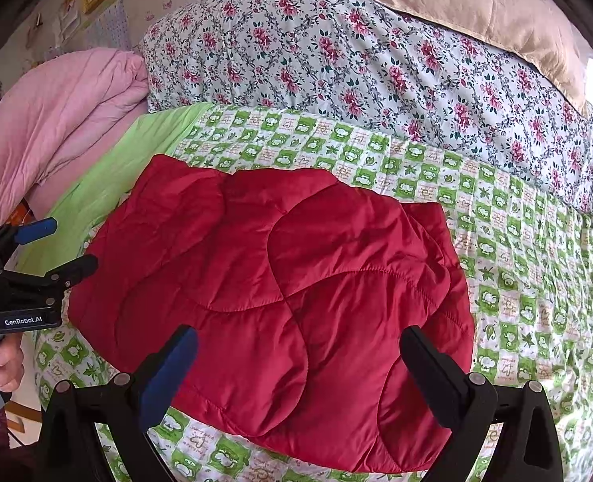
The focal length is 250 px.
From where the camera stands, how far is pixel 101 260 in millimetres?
243

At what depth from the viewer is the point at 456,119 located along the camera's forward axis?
36.9cm

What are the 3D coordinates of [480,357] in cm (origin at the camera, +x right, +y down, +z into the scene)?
(22.4, 13.7, 21.1)

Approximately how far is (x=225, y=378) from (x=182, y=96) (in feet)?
2.335

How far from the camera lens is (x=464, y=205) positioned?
37.4 cm

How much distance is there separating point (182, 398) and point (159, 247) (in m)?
0.161

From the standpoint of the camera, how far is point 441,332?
0.176 meters

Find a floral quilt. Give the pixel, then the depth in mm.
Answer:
[372,61], 364 mm

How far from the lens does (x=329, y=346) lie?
0.175 meters

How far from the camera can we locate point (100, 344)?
0.199m

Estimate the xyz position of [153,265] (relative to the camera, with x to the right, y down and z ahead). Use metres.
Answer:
(-0.152, 0.024, 0.231)

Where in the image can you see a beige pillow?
[491, 17]

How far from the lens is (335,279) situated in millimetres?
210

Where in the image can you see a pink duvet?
(52, 121)

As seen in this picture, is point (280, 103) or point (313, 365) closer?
point (313, 365)

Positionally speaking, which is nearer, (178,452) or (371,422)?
(371,422)

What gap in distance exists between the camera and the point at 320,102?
1.566 feet

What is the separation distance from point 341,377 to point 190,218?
22.9 centimetres

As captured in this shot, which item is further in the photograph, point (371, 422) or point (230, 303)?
point (230, 303)

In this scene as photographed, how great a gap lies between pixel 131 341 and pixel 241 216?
0.177 meters
